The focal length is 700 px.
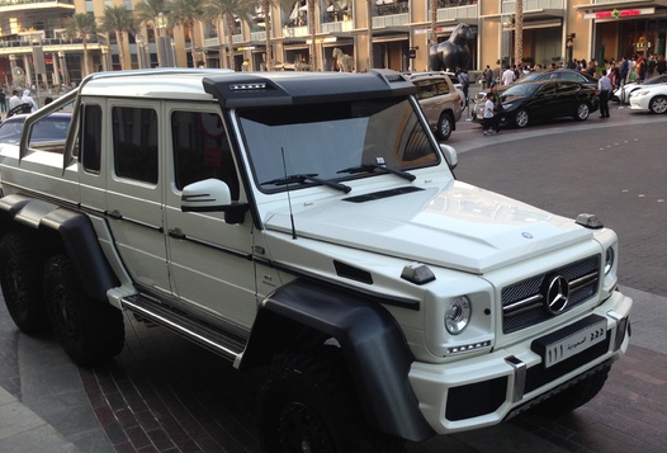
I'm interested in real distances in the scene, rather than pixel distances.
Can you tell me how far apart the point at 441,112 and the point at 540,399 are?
18461 mm

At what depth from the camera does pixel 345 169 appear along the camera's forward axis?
4.47m

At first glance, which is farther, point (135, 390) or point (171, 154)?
point (135, 390)

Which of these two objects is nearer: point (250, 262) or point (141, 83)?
point (250, 262)

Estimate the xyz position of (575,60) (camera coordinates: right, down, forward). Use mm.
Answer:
(14329, -9852, 41424)

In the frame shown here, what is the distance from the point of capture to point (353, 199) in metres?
4.26

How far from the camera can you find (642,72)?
3452 cm

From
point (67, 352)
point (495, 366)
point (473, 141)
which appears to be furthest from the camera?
point (473, 141)

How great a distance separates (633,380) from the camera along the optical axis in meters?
5.19

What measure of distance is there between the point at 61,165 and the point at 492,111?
18.0 metres

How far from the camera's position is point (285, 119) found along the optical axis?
14.1ft

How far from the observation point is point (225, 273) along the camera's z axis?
434 centimetres

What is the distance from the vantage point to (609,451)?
14.1ft

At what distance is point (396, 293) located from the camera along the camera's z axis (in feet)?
10.8

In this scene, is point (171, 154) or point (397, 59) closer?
point (171, 154)

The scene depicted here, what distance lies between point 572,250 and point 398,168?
1371mm

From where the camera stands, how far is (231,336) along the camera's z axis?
437cm

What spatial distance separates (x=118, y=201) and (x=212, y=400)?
163 cm

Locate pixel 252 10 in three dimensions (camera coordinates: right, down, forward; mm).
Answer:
(-7551, -20236, 66194)

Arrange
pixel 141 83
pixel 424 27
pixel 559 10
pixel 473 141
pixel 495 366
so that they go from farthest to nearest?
pixel 424 27, pixel 559 10, pixel 473 141, pixel 141 83, pixel 495 366

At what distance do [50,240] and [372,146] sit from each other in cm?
321

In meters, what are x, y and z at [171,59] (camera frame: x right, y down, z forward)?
(-4.27, -4.42, 18.67)

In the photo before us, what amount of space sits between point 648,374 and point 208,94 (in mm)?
3803
